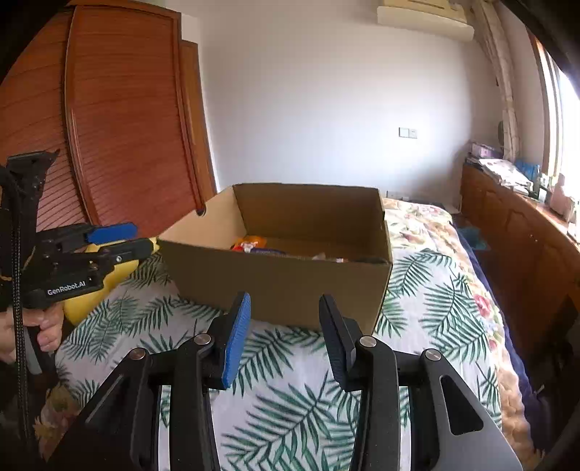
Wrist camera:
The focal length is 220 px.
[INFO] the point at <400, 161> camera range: 174.5 cm
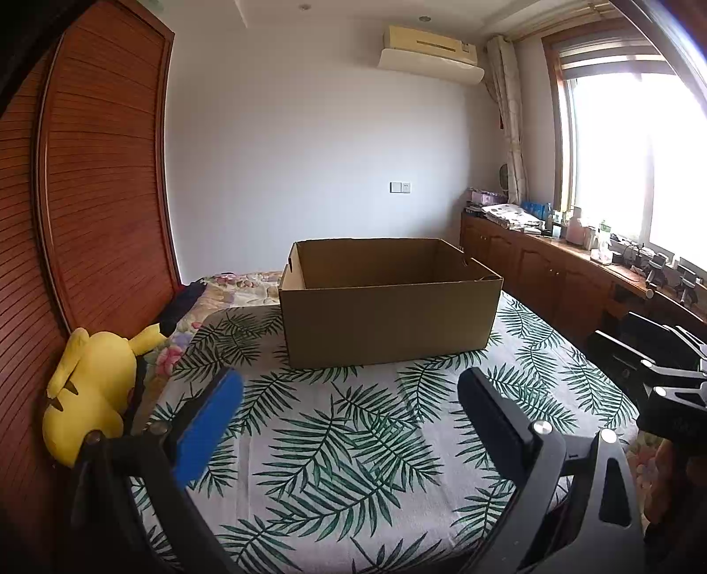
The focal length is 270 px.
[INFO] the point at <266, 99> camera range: 163.4 cm
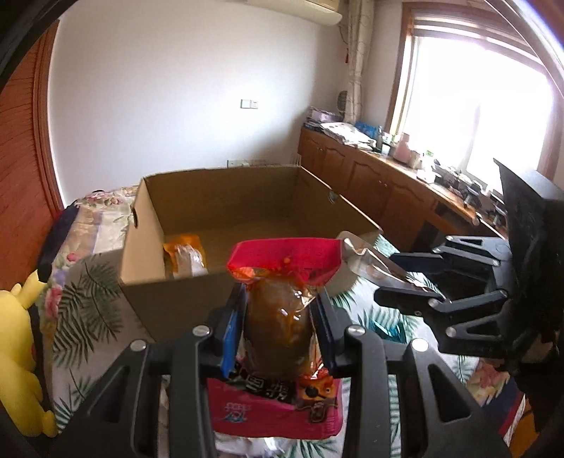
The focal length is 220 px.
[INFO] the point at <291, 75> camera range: 171.3 cm
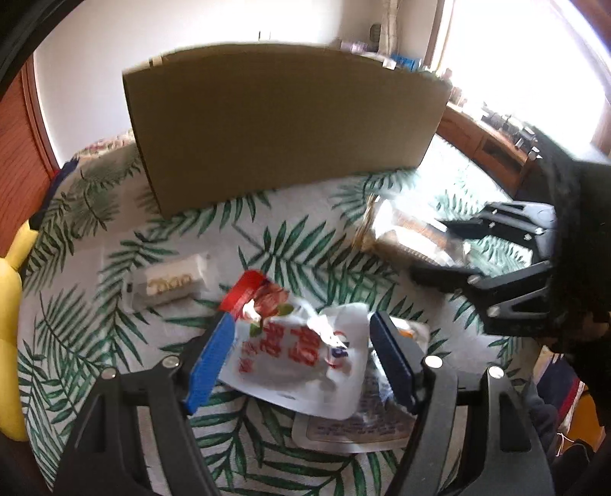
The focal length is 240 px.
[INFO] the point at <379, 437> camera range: 8.7 cm
